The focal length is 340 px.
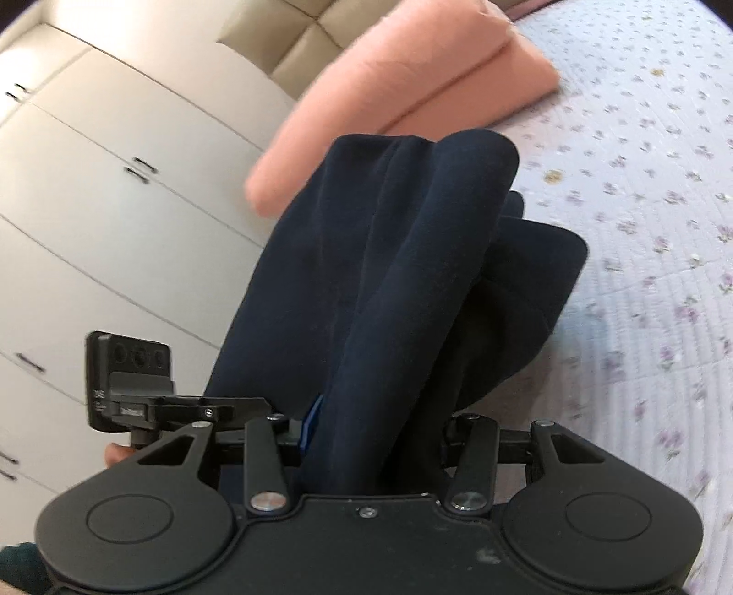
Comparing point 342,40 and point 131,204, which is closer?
point 342,40

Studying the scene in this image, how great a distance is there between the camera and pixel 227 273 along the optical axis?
1404mm

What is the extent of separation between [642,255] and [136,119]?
182.5cm

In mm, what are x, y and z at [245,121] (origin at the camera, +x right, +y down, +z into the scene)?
(-660, -1016, 1465)

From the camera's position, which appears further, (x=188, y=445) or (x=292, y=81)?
(x=292, y=81)

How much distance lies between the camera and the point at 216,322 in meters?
1.327

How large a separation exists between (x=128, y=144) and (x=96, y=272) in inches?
24.34

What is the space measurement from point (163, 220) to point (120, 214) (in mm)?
202

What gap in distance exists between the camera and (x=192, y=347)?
1.222 m

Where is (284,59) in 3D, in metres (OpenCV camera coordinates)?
(-0.306, -0.890, 0.893)

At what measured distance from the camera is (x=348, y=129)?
0.463 m

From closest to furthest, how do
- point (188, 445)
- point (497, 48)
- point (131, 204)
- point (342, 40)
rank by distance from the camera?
1. point (188, 445)
2. point (497, 48)
3. point (342, 40)
4. point (131, 204)

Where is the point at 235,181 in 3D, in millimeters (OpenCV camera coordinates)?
(-681, -678, 1490)

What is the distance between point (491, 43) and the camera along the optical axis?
292 millimetres

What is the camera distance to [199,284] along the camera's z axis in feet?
4.257

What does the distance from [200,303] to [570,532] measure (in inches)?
57.31

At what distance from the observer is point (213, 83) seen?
1.243 metres

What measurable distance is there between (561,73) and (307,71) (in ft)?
3.053

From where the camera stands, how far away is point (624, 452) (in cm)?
12.8

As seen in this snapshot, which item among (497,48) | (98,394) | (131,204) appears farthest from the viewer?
(131,204)

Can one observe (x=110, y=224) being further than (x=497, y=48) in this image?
Yes

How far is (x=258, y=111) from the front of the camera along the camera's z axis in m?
1.417

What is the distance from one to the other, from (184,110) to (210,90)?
0.543 feet
